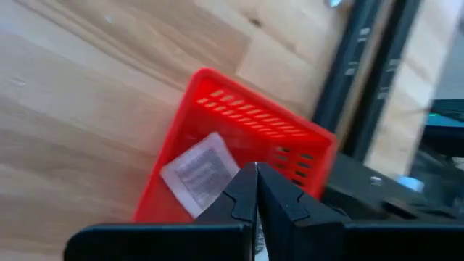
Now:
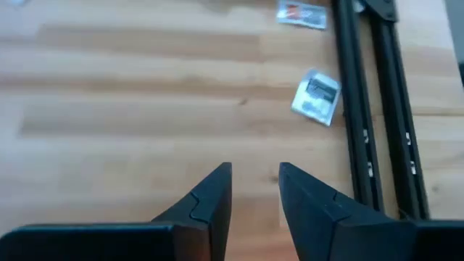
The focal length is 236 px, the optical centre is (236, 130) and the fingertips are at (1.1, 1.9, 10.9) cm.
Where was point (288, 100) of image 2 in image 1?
out of view
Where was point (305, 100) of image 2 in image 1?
out of view
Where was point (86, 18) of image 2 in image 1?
out of view
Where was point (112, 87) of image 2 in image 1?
out of view
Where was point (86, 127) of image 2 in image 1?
out of view
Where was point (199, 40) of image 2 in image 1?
out of view
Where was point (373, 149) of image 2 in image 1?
[364, 50]
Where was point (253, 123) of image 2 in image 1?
out of view
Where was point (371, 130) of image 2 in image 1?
[371, 32]
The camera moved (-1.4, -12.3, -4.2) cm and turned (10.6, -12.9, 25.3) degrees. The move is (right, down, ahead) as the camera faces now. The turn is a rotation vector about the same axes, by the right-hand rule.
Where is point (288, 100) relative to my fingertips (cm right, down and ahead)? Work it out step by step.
Match in image 1: out of view, so can't triangulate
Estimated depth ≈ 28.4 cm
Right of the camera = (x - centre x) * depth / focal length = (288 - 236) * 28.4 / 236 = 6.3 cm
Down from the camera = (y - centre y) * depth / focal length = (100 - 130) * 28.4 / 236 = -3.6 cm
From the fingertips = (right, down, depth) - fingertips = (6.3, -3.6, 28.4) - (1.1, 1.9, 10.9) = (5.2, -5.5, 17.5) cm
Would the fingertips close on that exact spot? no
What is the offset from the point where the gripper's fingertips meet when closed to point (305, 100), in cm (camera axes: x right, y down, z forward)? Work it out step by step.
Match in image 1: out of view, so can't triangulate
Estimated depth ≈ 28.8 cm
Right of the camera = (x - centre x) * depth / focal length = (305 - 236) * 28.8 / 236 = 8.4 cm
Down from the camera = (y - centre y) * depth / focal length = (100 - 130) * 28.8 / 236 = -3.7 cm
From the fingertips = (right, down, depth) - fingertips = (8.4, -3.7, 28.8) - (1.1, 1.9, 10.9) = (7.3, -5.6, 17.9) cm
Would the fingertips close on that exact spot? no
